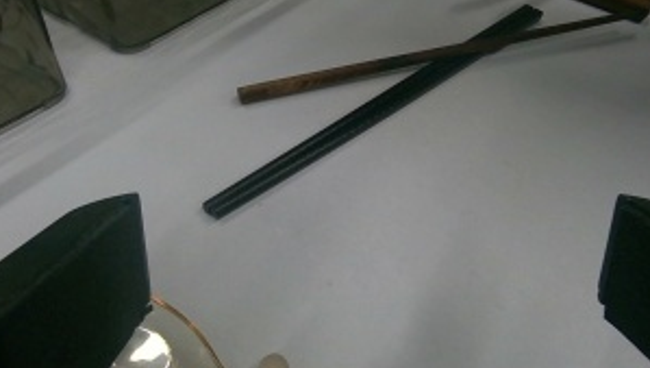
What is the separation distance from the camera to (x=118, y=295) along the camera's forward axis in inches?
2.98

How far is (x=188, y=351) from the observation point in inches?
5.41

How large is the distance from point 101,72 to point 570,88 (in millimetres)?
233

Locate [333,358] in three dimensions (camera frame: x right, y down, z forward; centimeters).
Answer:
(0.3, 5.2, 14.1)

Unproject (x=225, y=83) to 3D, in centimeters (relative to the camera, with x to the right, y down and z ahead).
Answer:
(-4.6, -4.6, 21.8)

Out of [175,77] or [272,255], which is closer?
[272,255]

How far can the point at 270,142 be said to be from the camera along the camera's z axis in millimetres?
197

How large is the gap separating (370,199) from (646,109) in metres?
0.17

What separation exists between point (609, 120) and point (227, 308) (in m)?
0.20

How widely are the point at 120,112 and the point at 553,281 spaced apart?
0.18m

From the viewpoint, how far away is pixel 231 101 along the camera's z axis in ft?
0.69

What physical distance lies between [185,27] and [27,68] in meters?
0.08

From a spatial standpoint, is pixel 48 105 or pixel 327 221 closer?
pixel 327 221

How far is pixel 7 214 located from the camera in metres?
0.16

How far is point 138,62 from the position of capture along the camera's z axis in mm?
221

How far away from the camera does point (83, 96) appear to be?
202 mm

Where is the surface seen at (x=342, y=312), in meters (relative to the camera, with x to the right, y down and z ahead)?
(0.006, 0.041, 0.151)

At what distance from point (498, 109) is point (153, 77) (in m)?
0.16

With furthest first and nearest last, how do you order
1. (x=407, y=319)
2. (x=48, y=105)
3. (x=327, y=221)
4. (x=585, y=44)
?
(x=585, y=44) → (x=48, y=105) → (x=327, y=221) → (x=407, y=319)

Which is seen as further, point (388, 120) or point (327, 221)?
point (388, 120)

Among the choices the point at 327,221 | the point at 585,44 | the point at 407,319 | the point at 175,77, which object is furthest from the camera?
the point at 585,44

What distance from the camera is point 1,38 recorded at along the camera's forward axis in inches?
6.51

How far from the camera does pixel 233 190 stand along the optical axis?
0.575ft
